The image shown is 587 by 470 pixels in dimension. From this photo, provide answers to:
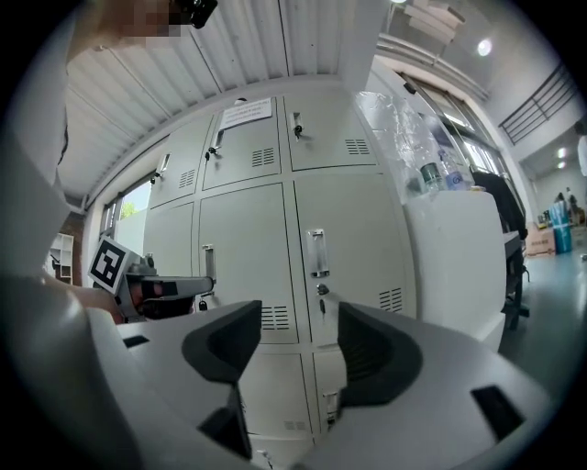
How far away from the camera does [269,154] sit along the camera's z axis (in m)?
0.384

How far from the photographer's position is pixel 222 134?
42.1 centimetres

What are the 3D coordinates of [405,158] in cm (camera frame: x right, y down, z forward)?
(42.6, -30.3, 41.9)

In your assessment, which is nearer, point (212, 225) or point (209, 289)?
point (209, 289)

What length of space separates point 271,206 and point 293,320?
0.961 feet

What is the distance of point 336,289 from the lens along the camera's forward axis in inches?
11.79

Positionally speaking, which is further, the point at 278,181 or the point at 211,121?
the point at 211,121

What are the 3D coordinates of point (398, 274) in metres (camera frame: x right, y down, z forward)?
(0.255, 0.096, 0.297)

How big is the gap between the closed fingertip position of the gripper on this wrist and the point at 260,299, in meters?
0.249

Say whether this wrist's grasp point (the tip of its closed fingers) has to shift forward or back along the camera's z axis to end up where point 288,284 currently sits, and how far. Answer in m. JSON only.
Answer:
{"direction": "forward", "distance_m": 0.213}

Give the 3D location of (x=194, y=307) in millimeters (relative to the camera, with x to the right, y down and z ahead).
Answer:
(-296, 210, 322)

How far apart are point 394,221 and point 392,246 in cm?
6.7

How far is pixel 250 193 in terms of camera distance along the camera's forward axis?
0.366 m

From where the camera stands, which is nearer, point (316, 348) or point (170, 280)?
point (170, 280)

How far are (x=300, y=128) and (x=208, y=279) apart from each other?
0.452 metres

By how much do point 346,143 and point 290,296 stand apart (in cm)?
46.6

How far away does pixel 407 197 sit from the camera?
1.325 ft

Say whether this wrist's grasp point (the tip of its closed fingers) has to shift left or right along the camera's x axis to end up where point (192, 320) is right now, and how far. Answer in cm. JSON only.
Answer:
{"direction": "left", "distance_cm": 4.2}

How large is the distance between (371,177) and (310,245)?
0.260 meters

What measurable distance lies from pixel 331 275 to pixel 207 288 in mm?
248

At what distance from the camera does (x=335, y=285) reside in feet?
0.987

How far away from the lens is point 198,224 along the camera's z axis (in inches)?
14.38

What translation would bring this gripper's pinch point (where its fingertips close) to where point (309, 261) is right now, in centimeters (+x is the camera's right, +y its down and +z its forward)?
(3.5, 0.5, 20.3)

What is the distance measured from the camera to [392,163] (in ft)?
1.382

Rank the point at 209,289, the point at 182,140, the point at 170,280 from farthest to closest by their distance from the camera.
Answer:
the point at 182,140, the point at 209,289, the point at 170,280

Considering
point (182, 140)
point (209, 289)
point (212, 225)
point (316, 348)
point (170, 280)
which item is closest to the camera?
point (170, 280)

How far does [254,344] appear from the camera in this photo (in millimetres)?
79
